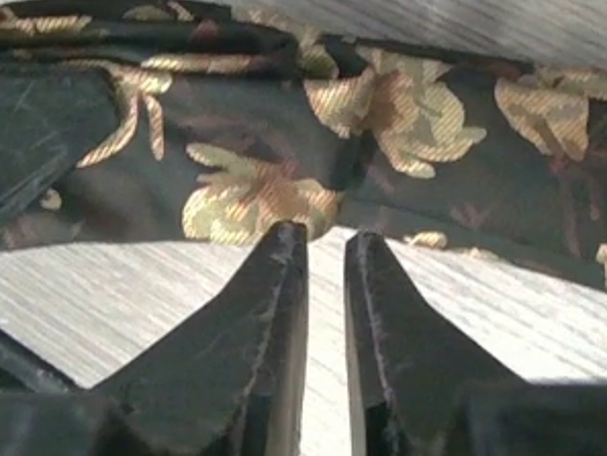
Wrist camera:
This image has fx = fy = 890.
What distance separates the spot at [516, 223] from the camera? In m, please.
Roughly 0.178 meters from the viewpoint.

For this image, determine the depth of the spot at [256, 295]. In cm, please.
Its depth is about 11.0 centimeters.

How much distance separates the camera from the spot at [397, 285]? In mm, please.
113 millimeters.

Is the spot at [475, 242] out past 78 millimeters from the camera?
Yep.

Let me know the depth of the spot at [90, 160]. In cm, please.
It's 16.4 centimeters away.

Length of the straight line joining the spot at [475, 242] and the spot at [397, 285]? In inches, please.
I'd say 3.0 inches.

